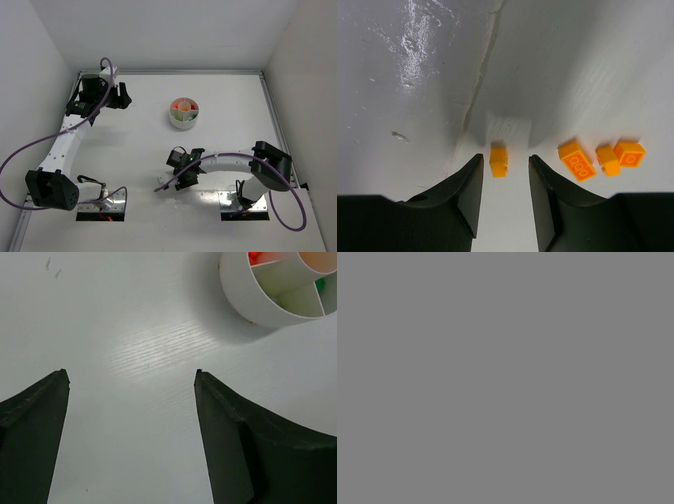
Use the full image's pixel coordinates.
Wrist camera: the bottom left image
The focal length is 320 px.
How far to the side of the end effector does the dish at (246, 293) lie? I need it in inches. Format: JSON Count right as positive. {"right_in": 5.0}
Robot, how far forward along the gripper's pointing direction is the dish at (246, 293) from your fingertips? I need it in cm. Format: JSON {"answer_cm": 19.3}
